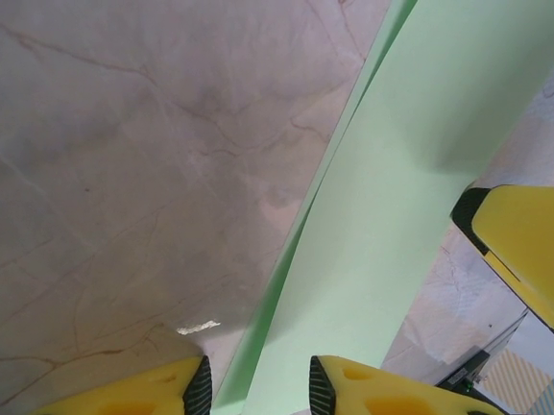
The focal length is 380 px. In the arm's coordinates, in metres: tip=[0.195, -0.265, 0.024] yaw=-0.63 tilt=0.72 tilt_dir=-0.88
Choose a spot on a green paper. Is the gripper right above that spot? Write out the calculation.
Green paper: at (465, 66)
Going straight down, the gripper lands at: (234, 350)
Offset right in the picture ≈ 0.081 m
Offset up in the picture ≈ 0.059 m
Picture right, in the arm's axes = (cos(yaw), sin(yaw)) = (cos(-0.63), sin(-0.63)) = (0.808, -0.589)
Picture up, in the arm's axes = (-sin(yaw), cos(yaw)) = (0.589, 0.808)
Move = offset right × picture right + offset up × picture up = 0.081 × (0.808, -0.589) + 0.059 × (0.589, 0.808) = (0.100, 0.000) m
Goal = tip + move = (0.195, -0.265) + (0.100, 0.000) = (0.295, -0.265) m
Distance to move = √(0.100² + 0.000²) = 0.100 m
Lined up (within 0.02 m)? 0.100 ≥ 0.02, so no
